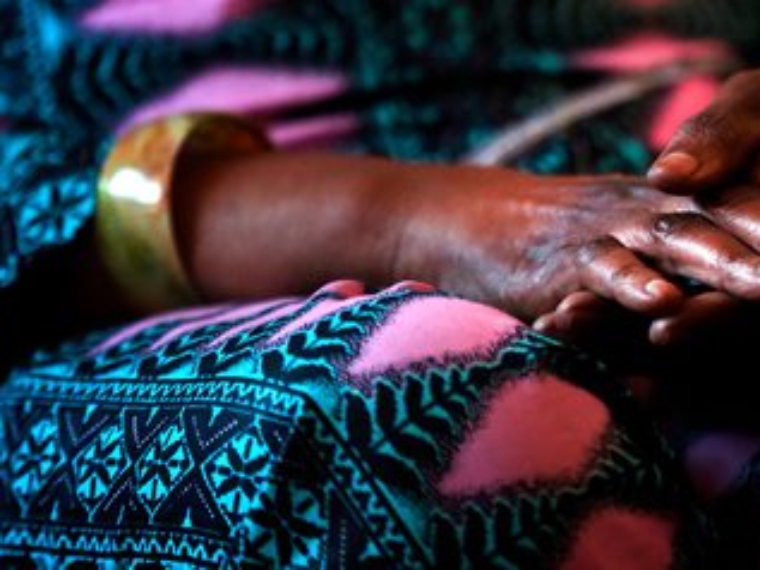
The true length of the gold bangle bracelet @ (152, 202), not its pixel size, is 75 mm.
